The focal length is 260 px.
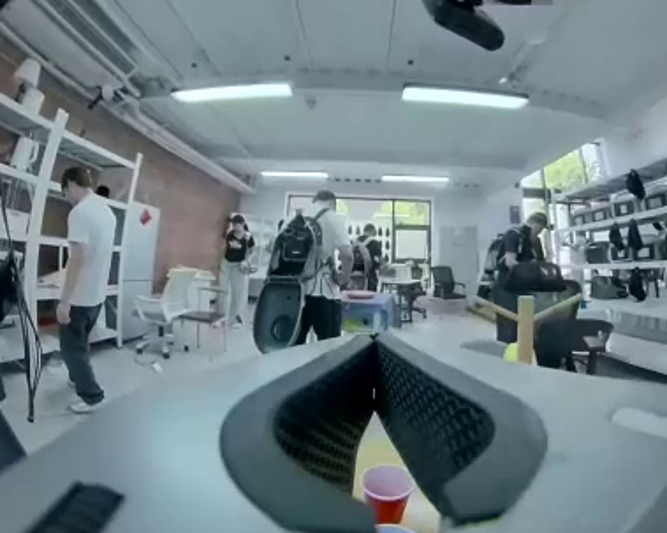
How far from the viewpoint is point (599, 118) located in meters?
1.87

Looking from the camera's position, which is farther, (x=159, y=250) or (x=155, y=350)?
(x=159, y=250)

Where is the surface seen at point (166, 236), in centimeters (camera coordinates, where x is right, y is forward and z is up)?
(-276.6, 413.2, 37.7)

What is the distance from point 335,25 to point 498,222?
5370mm

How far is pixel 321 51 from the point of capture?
1932 mm

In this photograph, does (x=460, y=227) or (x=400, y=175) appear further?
(x=460, y=227)

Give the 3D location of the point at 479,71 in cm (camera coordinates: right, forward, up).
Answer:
(140.3, 185.3, 185.9)

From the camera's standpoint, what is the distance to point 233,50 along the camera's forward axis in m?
1.96

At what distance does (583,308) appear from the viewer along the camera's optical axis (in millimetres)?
1841

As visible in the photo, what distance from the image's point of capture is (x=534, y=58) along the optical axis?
1498 mm

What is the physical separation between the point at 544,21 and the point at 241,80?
303.0 centimetres

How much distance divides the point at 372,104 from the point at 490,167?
2.56m

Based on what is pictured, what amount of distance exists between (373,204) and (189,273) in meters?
4.06

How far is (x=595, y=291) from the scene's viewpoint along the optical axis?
85.04 inches

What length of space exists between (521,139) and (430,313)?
3821 mm

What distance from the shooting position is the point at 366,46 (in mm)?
1801

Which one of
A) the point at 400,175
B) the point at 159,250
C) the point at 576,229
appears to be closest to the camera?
the point at 576,229

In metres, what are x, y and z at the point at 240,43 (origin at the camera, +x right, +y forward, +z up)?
(-0.957, 1.861, 1.978)

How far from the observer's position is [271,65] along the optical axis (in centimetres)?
219.0

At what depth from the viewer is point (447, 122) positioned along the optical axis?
2.91 meters

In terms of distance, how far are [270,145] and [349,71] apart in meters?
2.45

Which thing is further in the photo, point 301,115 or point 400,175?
point 400,175

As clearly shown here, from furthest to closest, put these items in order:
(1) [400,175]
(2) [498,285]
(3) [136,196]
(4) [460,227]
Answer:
(4) [460,227] → (1) [400,175] → (3) [136,196] → (2) [498,285]
